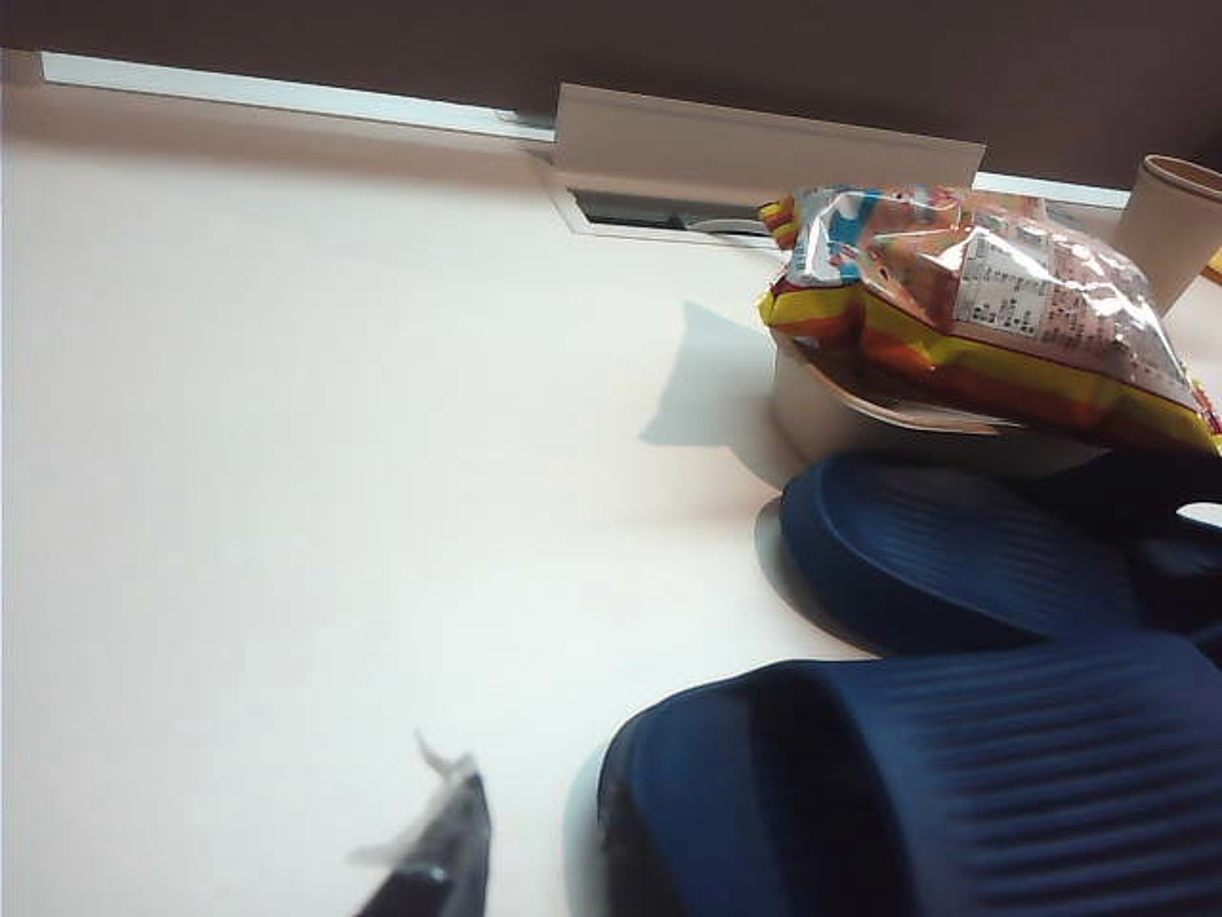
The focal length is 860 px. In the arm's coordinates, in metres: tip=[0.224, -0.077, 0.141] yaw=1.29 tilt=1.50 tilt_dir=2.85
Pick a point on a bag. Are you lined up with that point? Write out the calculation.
Bag: pixel (984, 308)
Spot straight below the gripper: below the image
Offset right in the image ≈ 0.144 m
Offset up in the image ≈ 0.243 m
Image right, in the arm's axes = (cos(yaw), sin(yaw)) = (cos(1.29), sin(1.29)) = (0.277, 0.961)
Image up, in the arm's axes = (-sin(yaw), cos(yaw)) = (-0.961, 0.277)
Move = offset right × image right + offset up × image up = 0.144 × (0.277, 0.961) + 0.243 × (-0.961, 0.277) = (-0.194, 0.206) m
New position = tip + move = (0.224, -0.077) + (-0.194, 0.206) = (0.030, 0.129) m
Length of the move = √((-0.194)² + 0.206²) = 0.283 m
Lined up (within 0.02 m)? 0.283 ≥ 0.02, so no
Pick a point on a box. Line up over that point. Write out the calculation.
Box: pixel (898, 430)
Spot straight below the gripper: below the image
Offset right in the image ≈ 0.126 m
Offset up in the image ≈ 0.230 m
Image right, in the arm's axes = (cos(yaw), sin(yaw)) = (cos(1.29), sin(1.29)) = (0.277, 0.961)
Image up, in the arm's axes = (-sin(yaw), cos(yaw)) = (-0.961, 0.277)
Move = offset right × image right + offset up × image up = 0.126 × (0.277, 0.961) + 0.230 × (-0.961, 0.277) = (-0.186, 0.185) m
New position = tip + move = (0.224, -0.077) + (-0.186, 0.185) = (0.038, 0.108) m
Length of the move = √((-0.186)² + 0.185²) = 0.262 m
Lined up already (within 0.02 m)? 0.262 ≥ 0.02, so no
